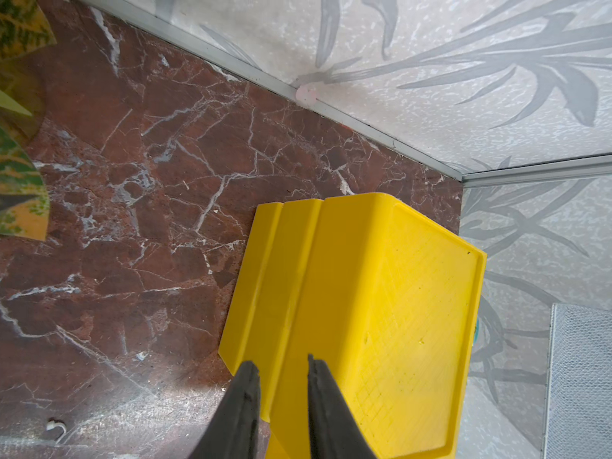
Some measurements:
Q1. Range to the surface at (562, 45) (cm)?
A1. About 33.5 cm from the camera.

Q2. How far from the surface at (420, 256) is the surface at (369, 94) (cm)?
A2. Around 32.1 cm, point to point.

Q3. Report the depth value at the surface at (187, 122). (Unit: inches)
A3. 12.5 in or so.

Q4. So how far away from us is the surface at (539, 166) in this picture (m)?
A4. The camera is 0.667 m from the surface at (539, 166).

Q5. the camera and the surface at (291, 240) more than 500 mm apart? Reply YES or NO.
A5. NO

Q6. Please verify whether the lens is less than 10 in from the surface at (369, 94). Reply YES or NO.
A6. NO

